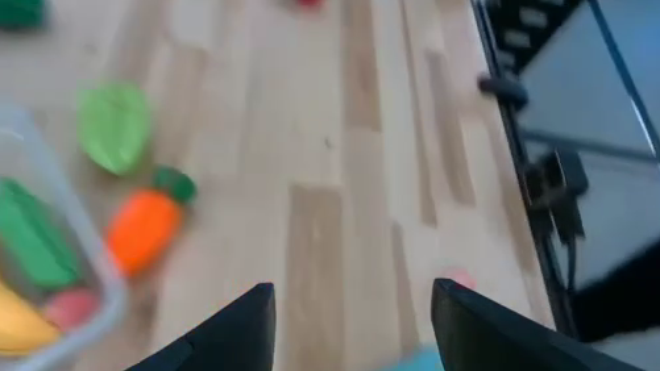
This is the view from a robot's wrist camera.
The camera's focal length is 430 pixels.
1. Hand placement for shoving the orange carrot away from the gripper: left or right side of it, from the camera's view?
right
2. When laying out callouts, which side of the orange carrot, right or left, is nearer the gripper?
right
